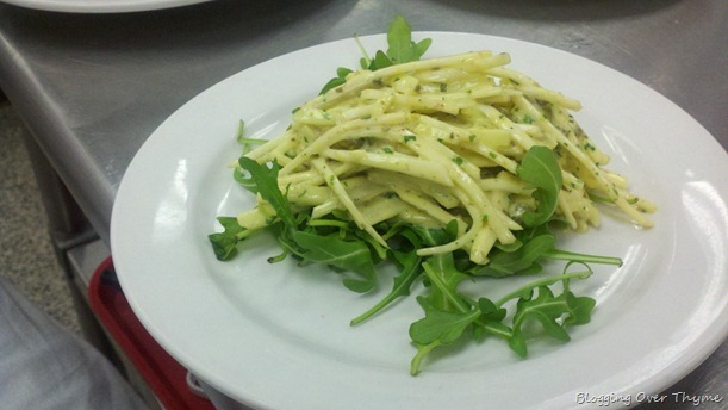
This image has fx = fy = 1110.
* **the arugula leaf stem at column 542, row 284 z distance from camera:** 44 cm
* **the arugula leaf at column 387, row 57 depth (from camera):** 53 cm
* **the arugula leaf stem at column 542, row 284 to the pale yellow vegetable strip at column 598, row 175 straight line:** 7 cm
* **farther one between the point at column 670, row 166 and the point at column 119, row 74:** The point at column 119, row 74
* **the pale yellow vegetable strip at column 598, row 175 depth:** 48 cm
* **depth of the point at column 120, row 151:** 53 cm
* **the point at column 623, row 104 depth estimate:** 52 cm
